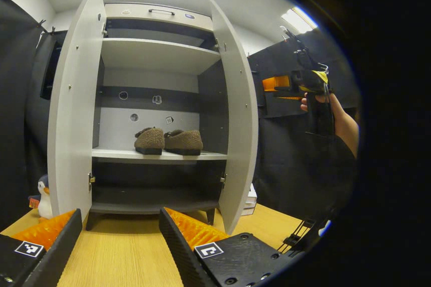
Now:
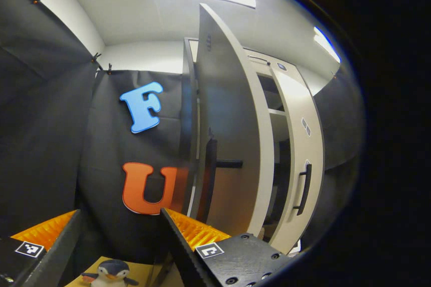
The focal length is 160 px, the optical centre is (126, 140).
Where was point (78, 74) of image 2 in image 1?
[25, 37]
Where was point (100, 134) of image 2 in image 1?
[41, 81]
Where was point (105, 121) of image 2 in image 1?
[45, 70]
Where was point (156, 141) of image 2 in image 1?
hidden
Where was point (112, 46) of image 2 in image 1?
[61, 11]
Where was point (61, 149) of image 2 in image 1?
[11, 96]
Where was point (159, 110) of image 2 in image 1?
hidden
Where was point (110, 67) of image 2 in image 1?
[53, 30]
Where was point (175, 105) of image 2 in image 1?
hidden
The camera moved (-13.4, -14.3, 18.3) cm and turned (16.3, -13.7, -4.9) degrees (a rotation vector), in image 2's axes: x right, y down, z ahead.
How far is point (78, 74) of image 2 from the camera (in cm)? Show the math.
Match in image 1: (25, 37)
Lens distortion: too large to triangulate
Depth by eye ≈ 74.7 cm
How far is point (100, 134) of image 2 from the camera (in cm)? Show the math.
Match in image 1: (41, 81)
Lens distortion: too large to triangulate
Depth by eye ≈ 79.2 cm
